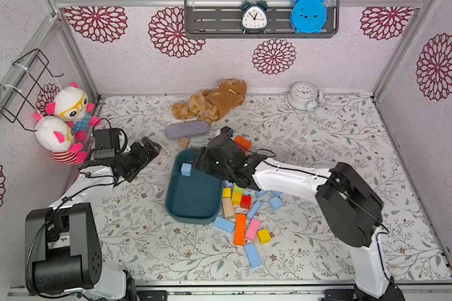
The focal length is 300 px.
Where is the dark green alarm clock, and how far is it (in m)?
(254, 15), 0.918 m
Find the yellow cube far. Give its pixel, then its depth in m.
(264, 237), 0.856 m
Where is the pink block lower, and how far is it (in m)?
(255, 224), 0.888 m
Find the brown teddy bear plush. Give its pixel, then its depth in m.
(211, 104), 1.078 m
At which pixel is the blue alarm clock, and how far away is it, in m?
(309, 13), 0.916 m
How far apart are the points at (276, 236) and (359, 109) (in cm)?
64.0
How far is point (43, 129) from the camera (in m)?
0.855
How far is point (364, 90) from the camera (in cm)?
126.6
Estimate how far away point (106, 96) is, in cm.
125.7
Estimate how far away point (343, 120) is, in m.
1.157
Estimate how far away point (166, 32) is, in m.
1.059
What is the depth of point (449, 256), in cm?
88.2
